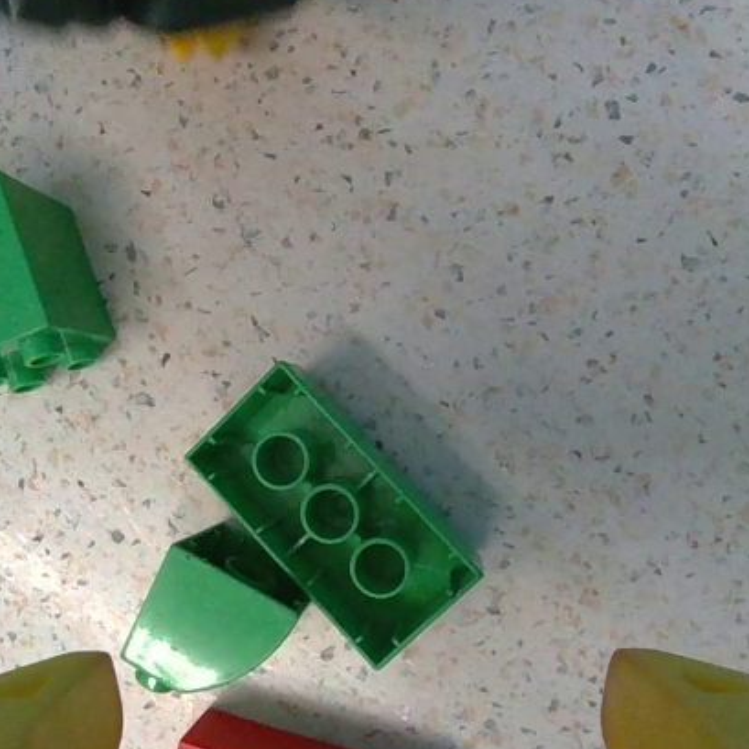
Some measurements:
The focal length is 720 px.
I need the distance from the fingertips to the long green brick at column 334, row 517. Give it in mm.

72 mm

